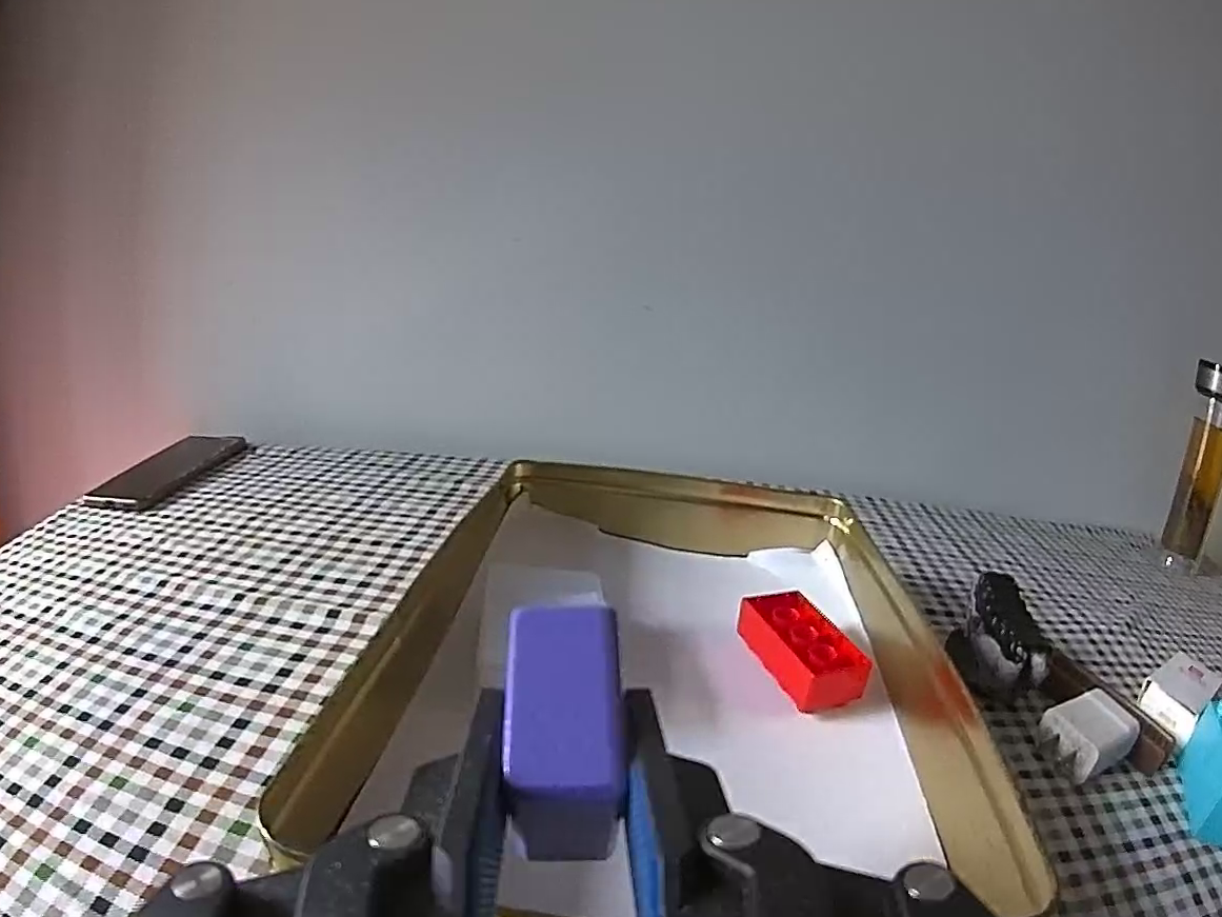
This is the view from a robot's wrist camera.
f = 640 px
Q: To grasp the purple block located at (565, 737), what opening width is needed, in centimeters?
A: 1.9 centimeters
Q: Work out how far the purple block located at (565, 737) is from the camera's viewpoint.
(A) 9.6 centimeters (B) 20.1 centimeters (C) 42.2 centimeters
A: (A) 9.6 centimeters
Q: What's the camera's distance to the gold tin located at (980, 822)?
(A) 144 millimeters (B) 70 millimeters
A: (A) 144 millimeters
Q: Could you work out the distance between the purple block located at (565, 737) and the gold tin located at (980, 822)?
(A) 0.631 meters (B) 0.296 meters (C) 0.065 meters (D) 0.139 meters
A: (D) 0.139 meters
